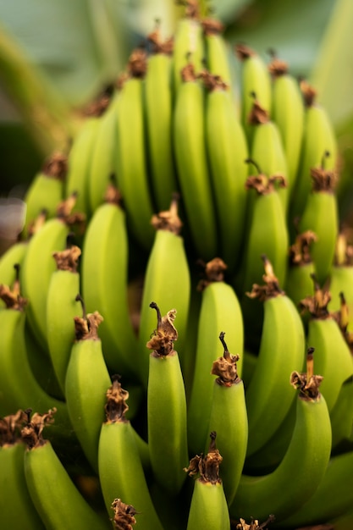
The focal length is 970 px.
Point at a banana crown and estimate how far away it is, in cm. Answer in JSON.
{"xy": [163, 334], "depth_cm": 61.2}
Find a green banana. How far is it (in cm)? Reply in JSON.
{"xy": [226, 167], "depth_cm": 73.3}
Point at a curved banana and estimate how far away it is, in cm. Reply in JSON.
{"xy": [195, 165], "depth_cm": 73.4}
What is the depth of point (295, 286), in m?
0.731
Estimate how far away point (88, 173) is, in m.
0.820
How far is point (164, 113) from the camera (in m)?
0.765
